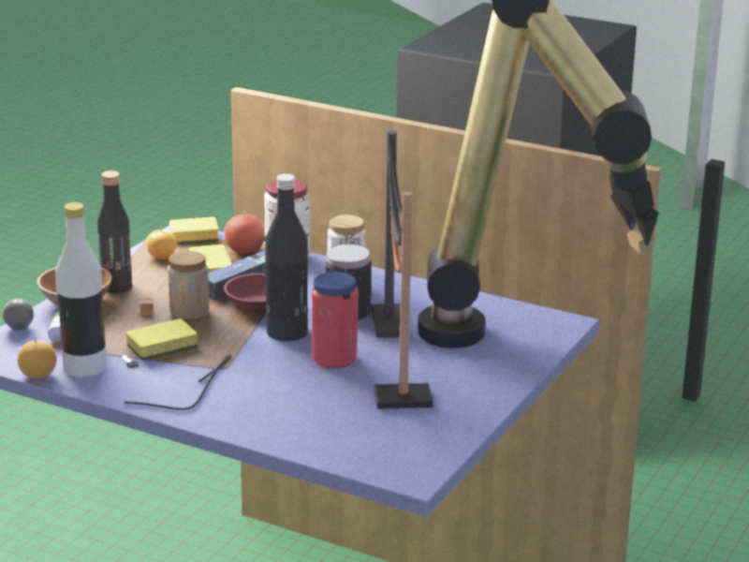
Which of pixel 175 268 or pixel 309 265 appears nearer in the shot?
pixel 175 268

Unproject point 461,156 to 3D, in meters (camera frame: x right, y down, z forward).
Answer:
(0.149, -0.214, 2.903)

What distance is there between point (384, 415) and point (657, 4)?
3910mm

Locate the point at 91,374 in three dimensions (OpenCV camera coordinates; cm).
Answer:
(-48.7, 16.0, 289.3)

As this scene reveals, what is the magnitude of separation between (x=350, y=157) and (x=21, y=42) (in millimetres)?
4369

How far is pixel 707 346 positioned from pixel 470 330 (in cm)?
208.4

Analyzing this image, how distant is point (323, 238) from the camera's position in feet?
11.970

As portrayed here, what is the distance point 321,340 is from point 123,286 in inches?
19.11

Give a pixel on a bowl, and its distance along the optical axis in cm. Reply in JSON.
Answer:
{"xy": [247, 291], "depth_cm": 318.2}

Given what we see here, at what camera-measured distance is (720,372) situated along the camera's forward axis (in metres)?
4.771

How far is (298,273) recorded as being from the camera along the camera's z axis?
297.1cm

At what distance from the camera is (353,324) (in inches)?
114.41

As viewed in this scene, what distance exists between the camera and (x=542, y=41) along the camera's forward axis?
2752 millimetres

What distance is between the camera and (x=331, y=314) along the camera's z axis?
9.444 feet

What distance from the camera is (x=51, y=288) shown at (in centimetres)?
316.0

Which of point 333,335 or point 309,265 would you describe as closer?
point 333,335

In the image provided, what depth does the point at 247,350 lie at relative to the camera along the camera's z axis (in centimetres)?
298.7
